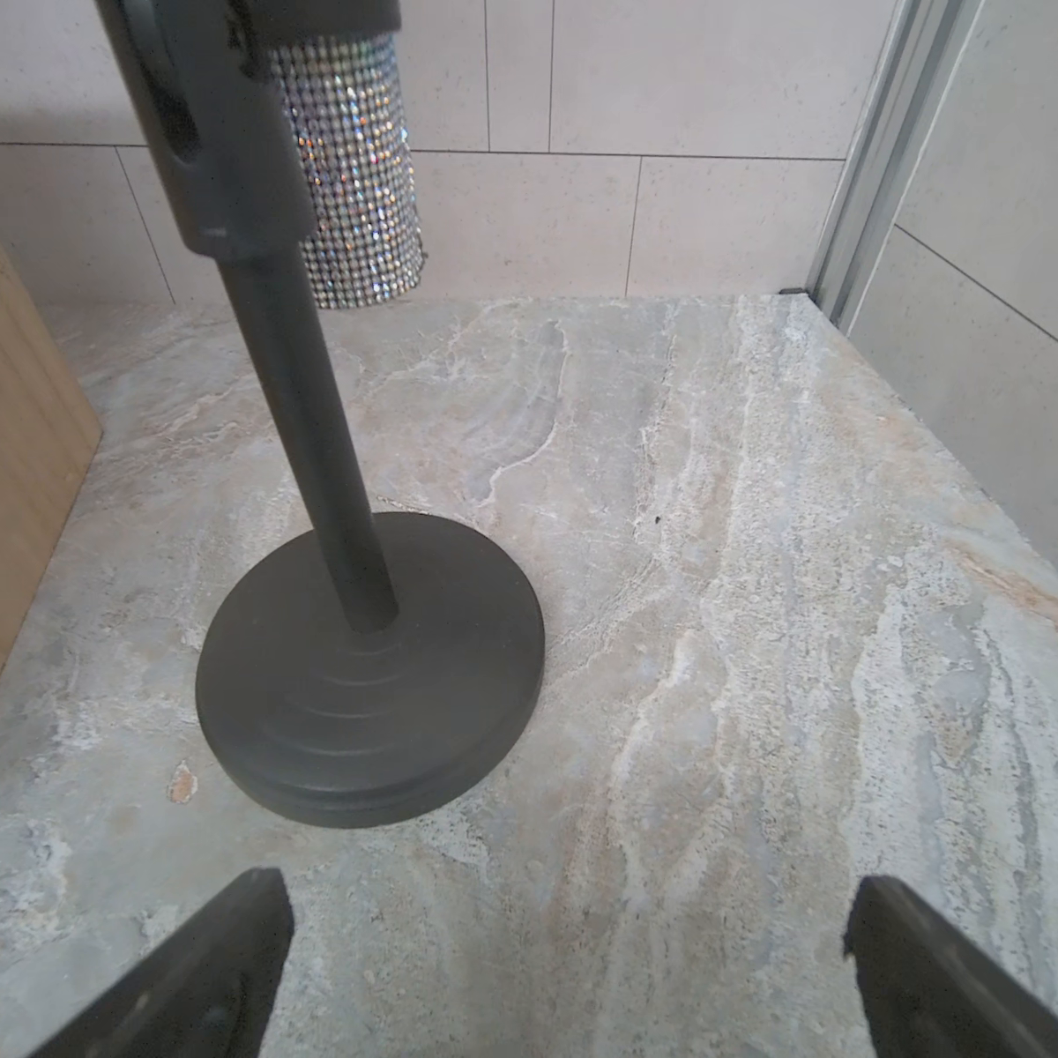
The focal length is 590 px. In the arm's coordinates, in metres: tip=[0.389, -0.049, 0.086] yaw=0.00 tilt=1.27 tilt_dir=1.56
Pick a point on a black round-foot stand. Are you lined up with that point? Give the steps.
Black round-foot stand: pixel (353, 725)
Spot straight below the gripper: (558, 1018)
Offset right in the image ≈ -0.063 m
Offset up in the image ≈ 0.063 m
Image right, in the arm's axes = (cos(yaw), sin(yaw)) = (cos(0.00), sin(0.00)) = (1.000, 0.000)
Image up, in the arm's axes = (-sin(yaw), cos(yaw)) = (0.000, 1.000)
Move = offset right · image right + offset up · image up = -0.063 · (1.000, 0.000) + 0.063 · (0.000, 1.000) = (-0.063, 0.063) m
Target = tip + move = (0.389, -0.049) + (-0.063, 0.063) = (0.326, 0.014) m
Length of the move = √((-0.063)² + 0.063²) = 0.089 m
Lined up (within 0.02 m)? 0.089 ≥ 0.02, so no
